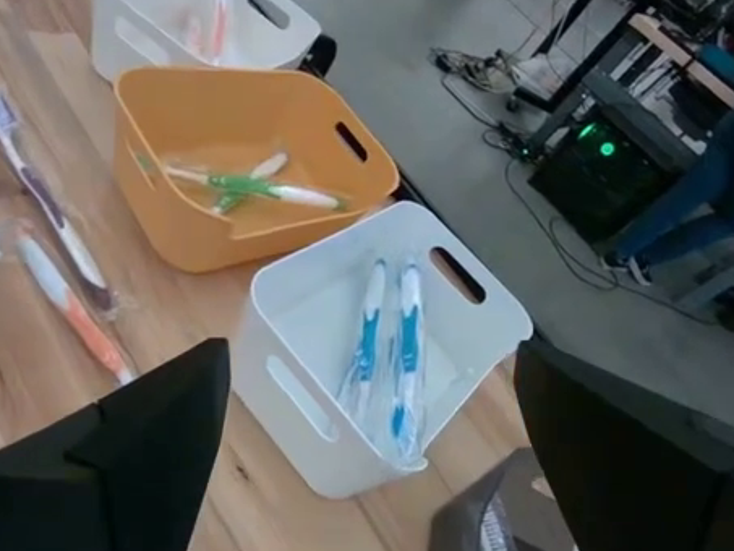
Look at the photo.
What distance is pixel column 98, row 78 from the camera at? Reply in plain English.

The distance between the lens and pixel column 98, row 78 is 441 mm.

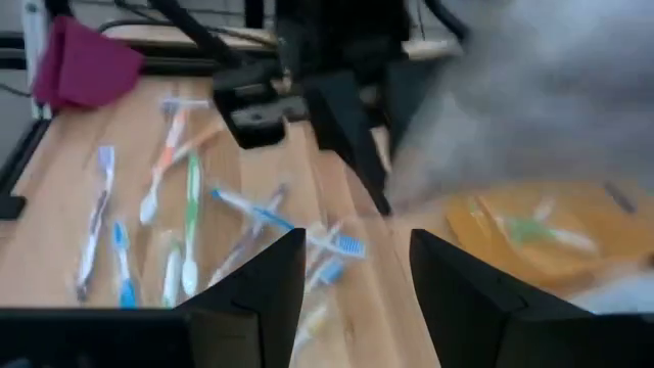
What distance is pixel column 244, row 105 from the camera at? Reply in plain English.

The distance between the lens and pixel column 244, row 105 is 202 mm.

